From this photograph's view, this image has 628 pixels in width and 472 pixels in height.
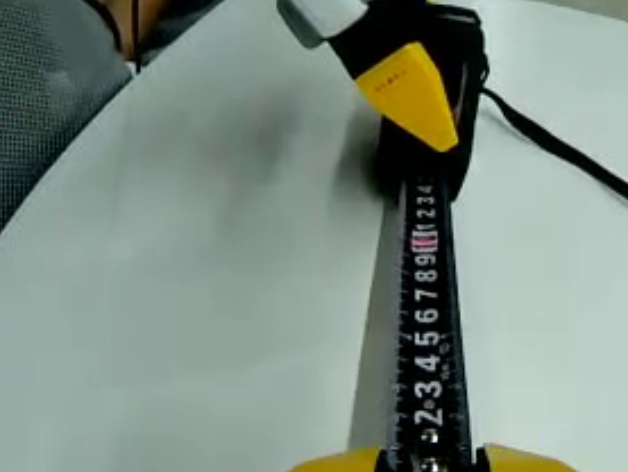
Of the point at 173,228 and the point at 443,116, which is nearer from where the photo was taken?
the point at 443,116

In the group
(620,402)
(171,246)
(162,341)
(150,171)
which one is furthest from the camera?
(150,171)

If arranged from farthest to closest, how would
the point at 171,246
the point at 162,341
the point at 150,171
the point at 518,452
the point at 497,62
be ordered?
the point at 497,62
the point at 150,171
the point at 171,246
the point at 162,341
the point at 518,452

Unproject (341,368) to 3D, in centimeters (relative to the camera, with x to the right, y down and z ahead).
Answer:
(0.9, 5.1, 18.1)

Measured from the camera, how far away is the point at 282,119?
1.010 ft

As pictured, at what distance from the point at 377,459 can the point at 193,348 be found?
116mm

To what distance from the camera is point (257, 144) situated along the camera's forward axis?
0.29 meters

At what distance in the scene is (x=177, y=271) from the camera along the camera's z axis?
221mm

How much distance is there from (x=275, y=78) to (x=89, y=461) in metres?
0.29

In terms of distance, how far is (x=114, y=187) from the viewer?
10.52 inches

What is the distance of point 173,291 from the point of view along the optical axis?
21.2 centimetres

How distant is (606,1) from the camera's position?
2.81 m

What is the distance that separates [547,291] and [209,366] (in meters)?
0.15

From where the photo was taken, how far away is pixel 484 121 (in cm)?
30.0

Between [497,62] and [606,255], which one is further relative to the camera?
[497,62]

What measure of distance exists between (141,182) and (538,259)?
0.728ft

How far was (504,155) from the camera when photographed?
27.3 cm

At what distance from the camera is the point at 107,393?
177mm

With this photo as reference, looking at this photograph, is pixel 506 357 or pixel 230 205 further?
pixel 230 205

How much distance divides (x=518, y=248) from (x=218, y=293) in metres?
0.14

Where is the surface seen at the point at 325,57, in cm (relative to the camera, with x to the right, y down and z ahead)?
(0.5, -14.5, 37.4)

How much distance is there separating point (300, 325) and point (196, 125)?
0.17 metres

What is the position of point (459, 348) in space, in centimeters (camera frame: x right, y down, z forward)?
(4.3, 3.4, 13.7)
